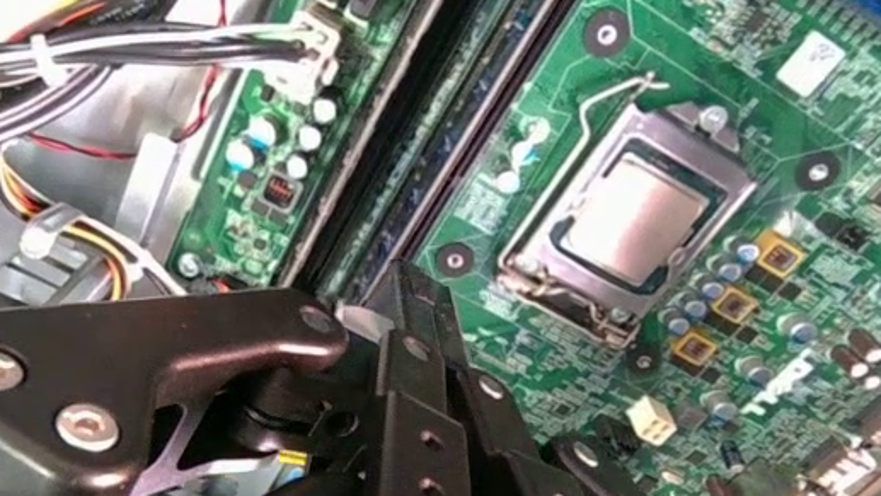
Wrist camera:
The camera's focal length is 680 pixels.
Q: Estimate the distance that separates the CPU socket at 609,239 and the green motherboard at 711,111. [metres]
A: Estimated: 0.043 metres.
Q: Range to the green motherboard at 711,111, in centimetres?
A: It's roughly 18.2 centimetres from the lens.
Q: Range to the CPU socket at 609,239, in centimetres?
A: 20.1 centimetres from the camera.
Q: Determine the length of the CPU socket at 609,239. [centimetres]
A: Around 6.7 centimetres long.
